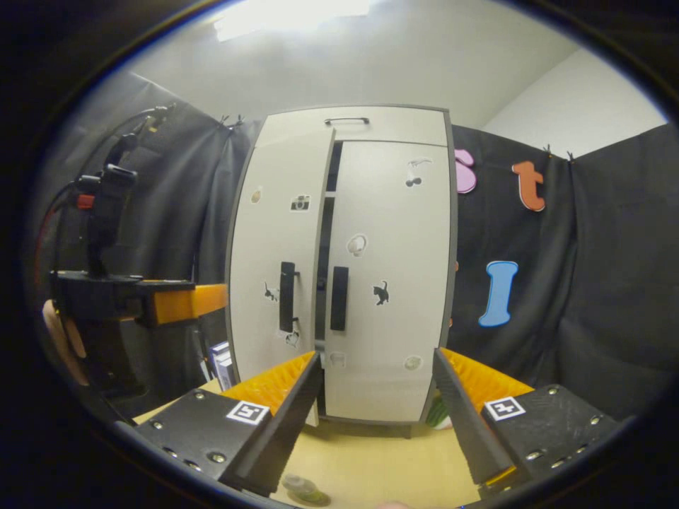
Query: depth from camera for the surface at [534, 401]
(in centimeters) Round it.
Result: Roughly 5cm from the viewpoint.
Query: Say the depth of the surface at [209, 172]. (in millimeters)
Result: Estimated at 819mm.
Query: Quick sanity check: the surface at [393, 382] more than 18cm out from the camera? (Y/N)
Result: Y
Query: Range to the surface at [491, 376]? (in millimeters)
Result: Approximately 84mm.
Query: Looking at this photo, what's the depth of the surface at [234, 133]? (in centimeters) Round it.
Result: The surface at [234, 133] sits about 91cm away.
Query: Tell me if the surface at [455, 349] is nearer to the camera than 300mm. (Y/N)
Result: N
